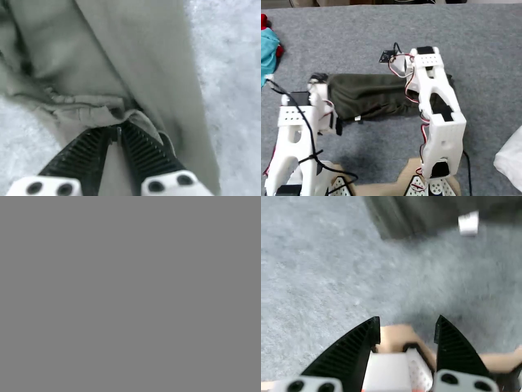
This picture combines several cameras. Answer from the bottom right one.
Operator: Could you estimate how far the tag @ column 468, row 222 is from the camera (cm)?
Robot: 15.8
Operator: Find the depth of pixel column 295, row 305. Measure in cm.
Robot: 20.3
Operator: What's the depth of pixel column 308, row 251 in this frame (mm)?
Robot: 174
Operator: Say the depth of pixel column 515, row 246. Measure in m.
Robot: 0.172
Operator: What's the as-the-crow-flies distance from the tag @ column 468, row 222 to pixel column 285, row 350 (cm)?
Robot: 25.0
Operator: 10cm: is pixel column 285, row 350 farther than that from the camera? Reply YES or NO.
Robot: YES.
